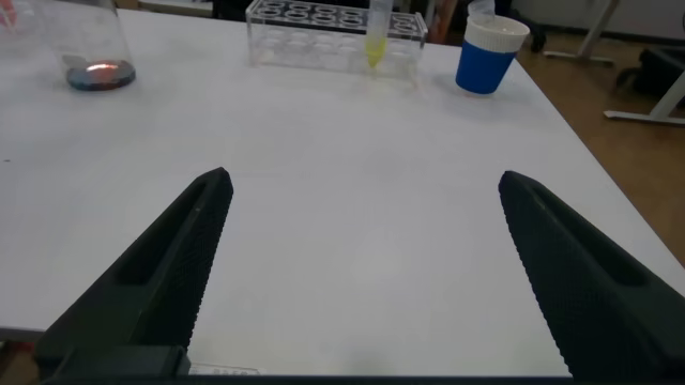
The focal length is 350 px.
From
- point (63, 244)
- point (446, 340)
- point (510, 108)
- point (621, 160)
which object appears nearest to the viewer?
point (446, 340)

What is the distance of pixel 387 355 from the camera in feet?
0.721

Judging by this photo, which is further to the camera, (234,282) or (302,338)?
(234,282)

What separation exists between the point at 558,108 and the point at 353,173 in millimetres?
2188

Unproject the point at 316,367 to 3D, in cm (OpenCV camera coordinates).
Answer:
(-1.4, 10.4, 21.0)

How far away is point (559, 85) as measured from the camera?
2.293 m

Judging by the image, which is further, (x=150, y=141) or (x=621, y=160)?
(x=621, y=160)

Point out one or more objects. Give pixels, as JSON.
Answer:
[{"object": "beaker", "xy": [95, 54]}]

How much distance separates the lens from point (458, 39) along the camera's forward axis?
2779mm

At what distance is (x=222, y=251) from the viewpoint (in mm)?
265

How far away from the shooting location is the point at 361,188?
0.331 metres

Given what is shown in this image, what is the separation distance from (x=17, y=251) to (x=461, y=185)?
0.371 meters

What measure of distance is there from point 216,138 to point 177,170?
6.0cm

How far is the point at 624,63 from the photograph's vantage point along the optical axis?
2.726 metres

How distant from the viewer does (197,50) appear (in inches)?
20.29

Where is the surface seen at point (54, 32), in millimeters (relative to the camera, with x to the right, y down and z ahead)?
(-302, -173, 363)

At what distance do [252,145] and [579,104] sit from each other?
2.396 m

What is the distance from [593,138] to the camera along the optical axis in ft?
6.026
